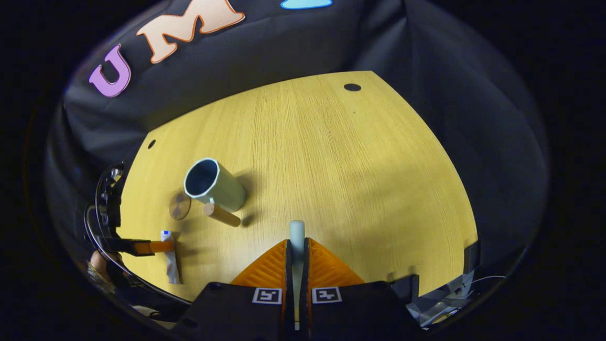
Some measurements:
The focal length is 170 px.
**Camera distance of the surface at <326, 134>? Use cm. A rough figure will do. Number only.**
37

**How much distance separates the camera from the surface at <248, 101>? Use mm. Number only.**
514

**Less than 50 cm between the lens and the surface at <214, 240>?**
Yes

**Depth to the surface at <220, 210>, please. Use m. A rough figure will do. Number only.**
0.22

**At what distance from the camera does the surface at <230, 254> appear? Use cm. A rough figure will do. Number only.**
26

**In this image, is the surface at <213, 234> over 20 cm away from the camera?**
Yes

